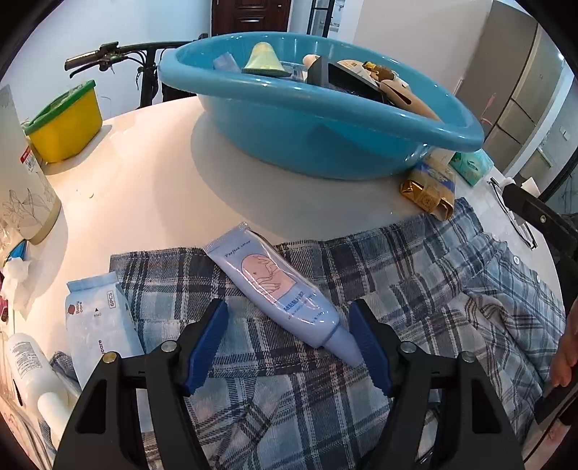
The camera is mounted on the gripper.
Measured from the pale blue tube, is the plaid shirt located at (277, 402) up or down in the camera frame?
Down.
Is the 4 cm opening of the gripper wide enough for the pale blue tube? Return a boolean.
True
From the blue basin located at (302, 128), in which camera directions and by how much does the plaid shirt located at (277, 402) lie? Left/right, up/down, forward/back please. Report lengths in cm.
Left 1.4 cm, down 15.4 cm, back 2.4 cm.
